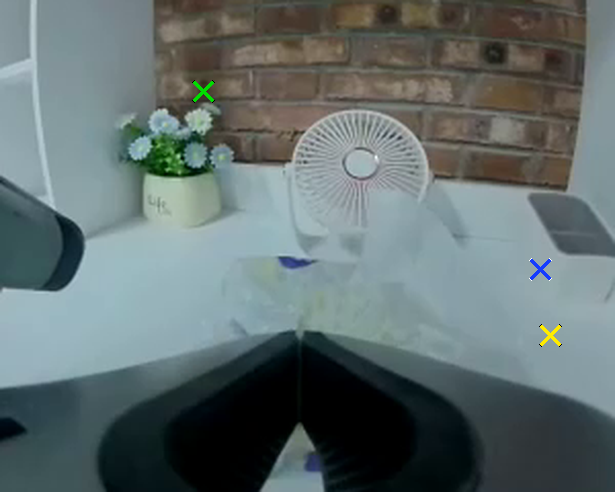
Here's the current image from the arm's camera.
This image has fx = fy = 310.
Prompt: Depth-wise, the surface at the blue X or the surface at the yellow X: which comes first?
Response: Looks like the surface at the yellow X.

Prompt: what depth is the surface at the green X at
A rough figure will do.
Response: Around 54 cm.

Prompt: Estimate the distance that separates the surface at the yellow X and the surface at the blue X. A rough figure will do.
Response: Looks like 8 cm.

